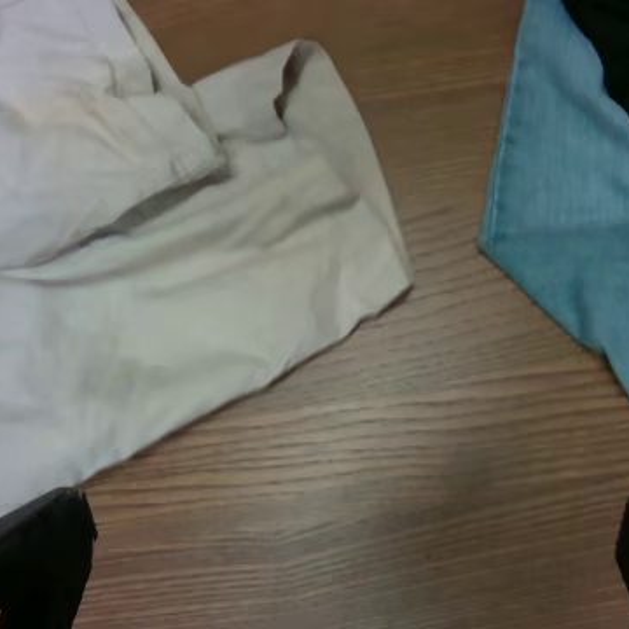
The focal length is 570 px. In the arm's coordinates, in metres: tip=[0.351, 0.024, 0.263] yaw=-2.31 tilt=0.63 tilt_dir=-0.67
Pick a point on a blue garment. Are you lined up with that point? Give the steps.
Blue garment: at (582, 241)
Going straight down, the gripper lands at: (378, 453)
Offset right in the picture ≈ 0.132 m
Offset up in the picture ≈ 0.135 m
Picture right, in the arm's axes = (cos(yaw), sin(yaw)) = (cos(-2.31), sin(-2.31)) = (-0.674, -0.739)
Picture up, in the arm's axes = (-sin(yaw), cos(yaw)) = (0.739, -0.674)
Move = offset right * picture right + offset up * picture up = 0.132 * (-0.674, -0.739) + 0.135 * (0.739, -0.674) = (0.011, -0.189) m
Goal = tip + move = (0.351, 0.024) + (0.011, -0.189) = (0.362, -0.165) m
Distance to move = sqrt(0.011^2 + (-0.189)^2) = 0.189 m
Lined up (within 0.02 m)? 0.189 >= 0.02, so no
